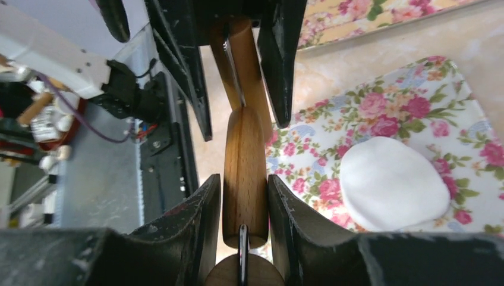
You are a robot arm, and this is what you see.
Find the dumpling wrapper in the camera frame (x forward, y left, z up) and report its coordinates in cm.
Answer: (27.6, -15.4, -4.9)
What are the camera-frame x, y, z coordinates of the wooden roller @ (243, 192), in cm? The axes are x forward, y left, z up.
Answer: (13.0, 0.4, -2.4)
